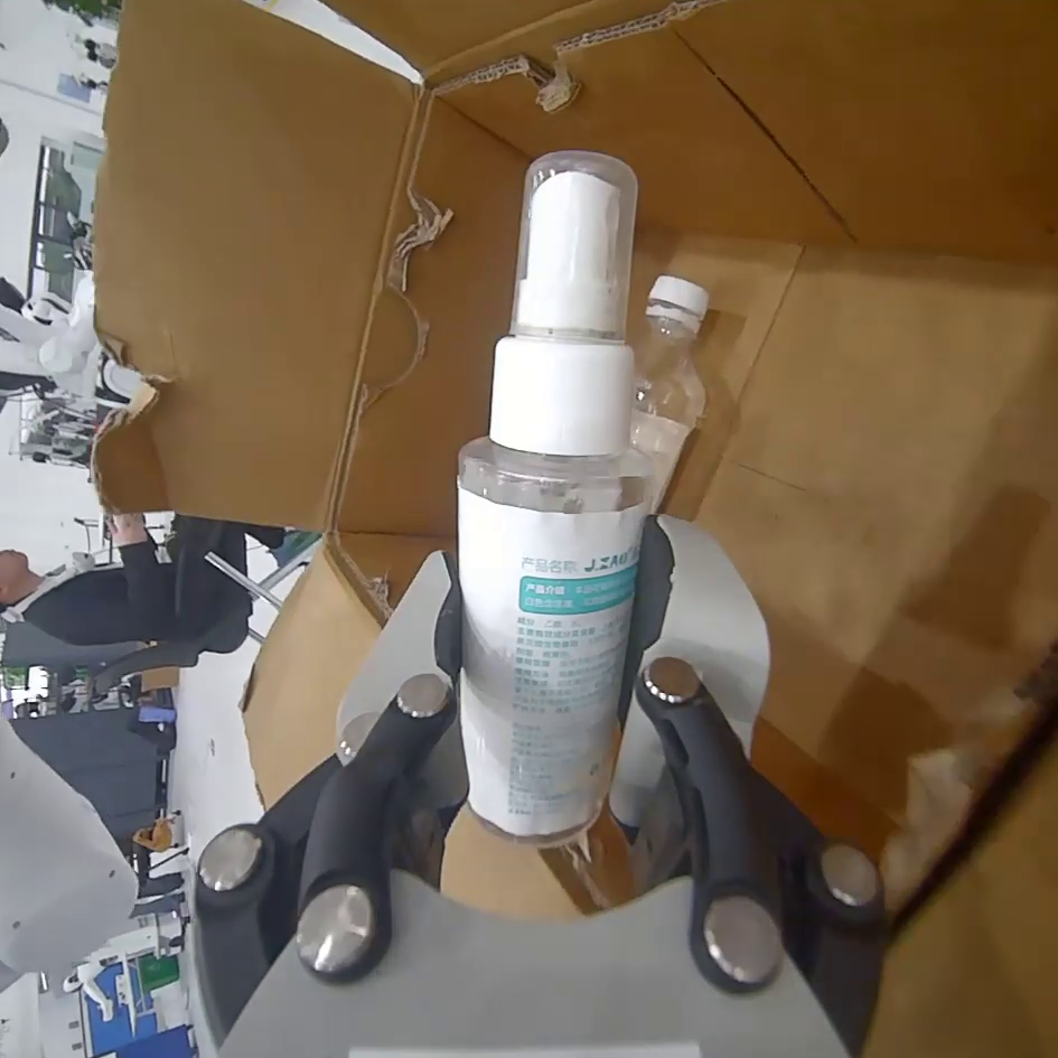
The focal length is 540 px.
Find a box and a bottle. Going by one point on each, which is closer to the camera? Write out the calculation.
Box: pixel (968, 234), depth: about 18.8 cm
Bottle: pixel (555, 493), depth: about 9.9 cm
Comparison: 9.9 < 18.8
Closer to the camera: bottle
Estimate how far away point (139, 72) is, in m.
0.195
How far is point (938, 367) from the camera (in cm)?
21.2
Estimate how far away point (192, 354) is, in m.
0.245
